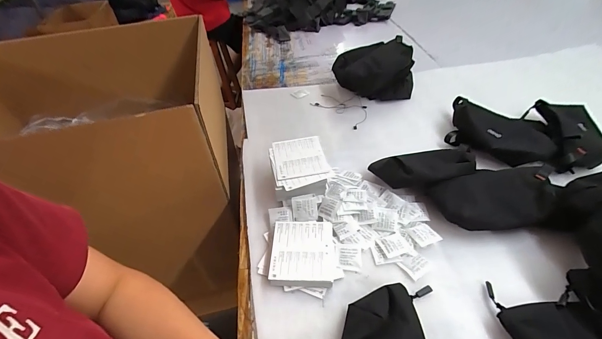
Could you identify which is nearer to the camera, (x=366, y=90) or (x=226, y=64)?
(x=366, y=90)

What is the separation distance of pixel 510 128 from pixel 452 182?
0.267 meters

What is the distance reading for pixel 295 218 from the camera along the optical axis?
51.5 cm

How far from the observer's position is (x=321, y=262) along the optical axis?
1.459 ft

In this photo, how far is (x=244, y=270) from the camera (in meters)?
0.467

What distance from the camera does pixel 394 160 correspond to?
1.787ft

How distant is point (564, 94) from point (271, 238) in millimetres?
870

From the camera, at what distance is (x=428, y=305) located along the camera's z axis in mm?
407

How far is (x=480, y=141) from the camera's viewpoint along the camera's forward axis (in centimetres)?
62.1

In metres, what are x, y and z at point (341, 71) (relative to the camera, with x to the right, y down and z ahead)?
(0.113, -0.274, 0.837)

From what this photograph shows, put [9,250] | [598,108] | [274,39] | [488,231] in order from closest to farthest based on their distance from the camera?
[9,250], [488,231], [598,108], [274,39]

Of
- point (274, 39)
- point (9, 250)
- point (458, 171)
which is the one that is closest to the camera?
point (9, 250)

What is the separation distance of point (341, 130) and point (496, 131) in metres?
0.325

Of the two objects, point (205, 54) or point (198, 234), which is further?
point (205, 54)

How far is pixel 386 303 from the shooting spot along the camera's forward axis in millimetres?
388

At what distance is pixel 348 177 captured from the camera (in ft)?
1.893

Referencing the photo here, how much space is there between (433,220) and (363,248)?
0.132 metres

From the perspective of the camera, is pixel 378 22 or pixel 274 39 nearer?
pixel 274 39

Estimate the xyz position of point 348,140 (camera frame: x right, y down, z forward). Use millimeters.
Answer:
(108, -67, 682)

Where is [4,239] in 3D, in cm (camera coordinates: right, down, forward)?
(-21.2, 5.0, 21.3)

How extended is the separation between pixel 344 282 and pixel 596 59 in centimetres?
89.8

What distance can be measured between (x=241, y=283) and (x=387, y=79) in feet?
2.080

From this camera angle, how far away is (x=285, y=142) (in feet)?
1.919
